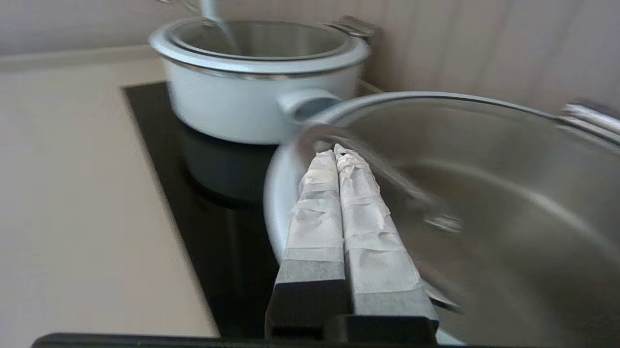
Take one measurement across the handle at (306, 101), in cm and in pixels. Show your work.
True size ~ 6.5 cm
Edge pixels: (283, 113), (327, 91)
Size in pixels = sqrt((327 - 283)**2 + (113 - 91)**2) = 49 px
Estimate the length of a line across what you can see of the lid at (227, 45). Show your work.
True size ~ 32.5 cm
Edge pixels: (149, 42), (369, 52)
Size in pixels = sqrt((369 - 149)**2 + (52 - 42)**2) = 220 px
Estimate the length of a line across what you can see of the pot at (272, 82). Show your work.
True size ~ 28.0 cm
Edge pixels: (168, 78), (355, 86)
Size in pixels = sqrt((355 - 168)**2 + (86 - 78)**2) = 187 px
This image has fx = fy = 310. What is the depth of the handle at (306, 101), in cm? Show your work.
Distance from the camera = focal length * true size / size in pixels = 310 * 6.5 / 49 = 41.1 cm
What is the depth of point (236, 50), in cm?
61.9
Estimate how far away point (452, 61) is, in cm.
48.8
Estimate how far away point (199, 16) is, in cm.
80.9
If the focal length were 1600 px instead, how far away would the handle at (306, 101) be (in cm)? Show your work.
Distance from the camera = focal length * true size / size in pixels = 1600 * 6.5 / 49 = 212.2 cm
